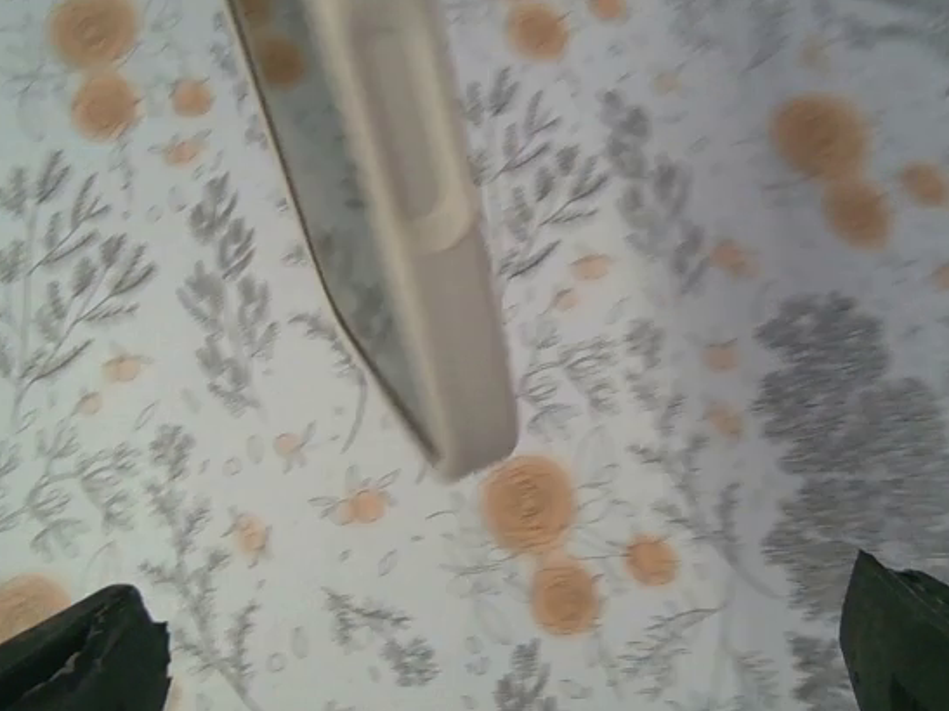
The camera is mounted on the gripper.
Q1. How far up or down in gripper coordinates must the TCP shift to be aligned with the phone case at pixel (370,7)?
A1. It's 71 millimeters up.

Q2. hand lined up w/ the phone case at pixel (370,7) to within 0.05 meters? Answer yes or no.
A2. No

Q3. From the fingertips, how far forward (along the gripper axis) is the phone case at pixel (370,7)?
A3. Around 5 millimeters to go.

